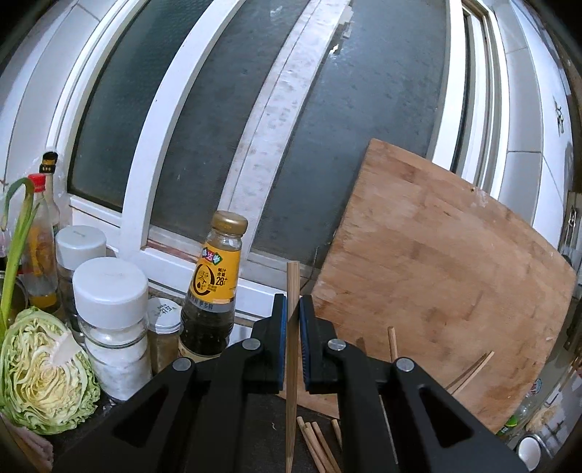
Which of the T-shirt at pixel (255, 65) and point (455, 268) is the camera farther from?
T-shirt not visible
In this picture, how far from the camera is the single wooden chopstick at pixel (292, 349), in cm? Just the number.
11.0
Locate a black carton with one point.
Can't see any black carton
